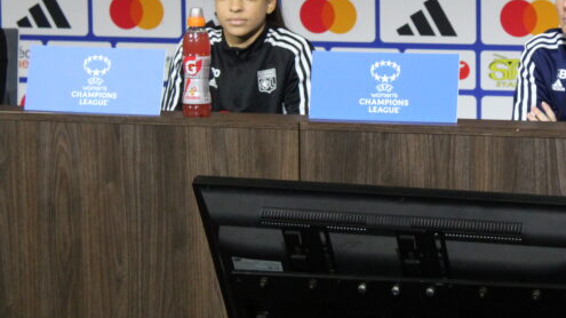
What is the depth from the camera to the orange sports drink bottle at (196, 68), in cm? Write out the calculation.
Edges: (196, 7), (196, 117)
Physical size parallel to the image plane ≈ 22.5 cm
Size in the image = 117 - 7 = 110 px
Focal length ≈ 4310 px
Distance = focal length × physical size / size in the image = 4310 × 22.5 / 110 = 881.6 cm
